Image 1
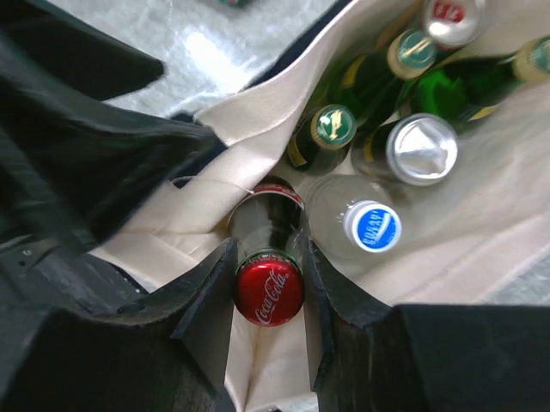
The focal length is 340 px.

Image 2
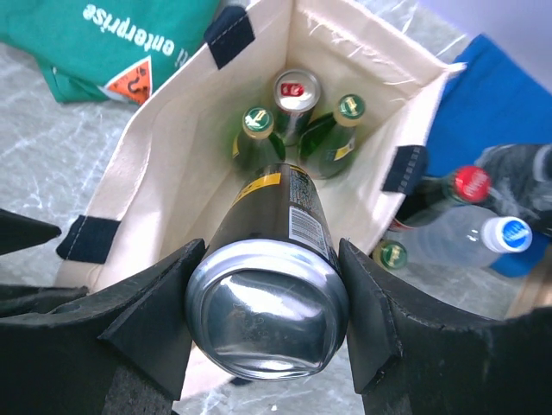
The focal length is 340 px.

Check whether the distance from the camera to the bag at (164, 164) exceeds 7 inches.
yes
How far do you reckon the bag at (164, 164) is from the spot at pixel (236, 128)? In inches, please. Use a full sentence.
The 3D distance between the bag at (164, 164) and the spot at pixel (236, 128) comes to 6.9 inches.
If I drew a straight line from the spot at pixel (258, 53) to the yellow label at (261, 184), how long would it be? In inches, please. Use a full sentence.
Measured point to point, the spot at pixel (258, 53) and the yellow label at (261, 184) are 6.7 inches apart.
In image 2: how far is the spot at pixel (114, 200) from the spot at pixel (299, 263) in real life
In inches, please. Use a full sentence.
A straight line from the spot at pixel (299, 263) to the spot at pixel (114, 200) would be 7.6 inches long.
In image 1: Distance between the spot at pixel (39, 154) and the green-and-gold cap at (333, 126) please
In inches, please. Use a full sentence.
Taking depth into account, the spot at pixel (39, 154) and the green-and-gold cap at (333, 126) are 6.2 inches apart.
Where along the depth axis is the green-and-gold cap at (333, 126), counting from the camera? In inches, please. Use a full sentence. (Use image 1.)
The scene depth at the green-and-gold cap at (333, 126) is 8.5 inches.
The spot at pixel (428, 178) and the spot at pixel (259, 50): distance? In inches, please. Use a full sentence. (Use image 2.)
In the real scene, the spot at pixel (428, 178) and the spot at pixel (259, 50) are separated by 7.3 inches, point to point.
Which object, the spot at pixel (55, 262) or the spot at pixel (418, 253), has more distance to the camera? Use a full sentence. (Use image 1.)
Of the pair the spot at pixel (55, 262) and the spot at pixel (418, 253), the one farther out is the spot at pixel (55, 262).
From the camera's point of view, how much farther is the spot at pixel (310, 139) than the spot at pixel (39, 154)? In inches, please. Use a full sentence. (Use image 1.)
Taking the spot at pixel (39, 154) as the reference, the spot at pixel (310, 139) is farther away by 6.0 inches.
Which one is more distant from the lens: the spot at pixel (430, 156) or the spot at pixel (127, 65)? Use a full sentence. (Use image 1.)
When the spot at pixel (430, 156) and the spot at pixel (127, 65) are compared by camera distance, the farther is the spot at pixel (430, 156).
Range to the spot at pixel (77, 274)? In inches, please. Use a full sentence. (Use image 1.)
The spot at pixel (77, 274) has a depth from the camera of 15.9 inches.
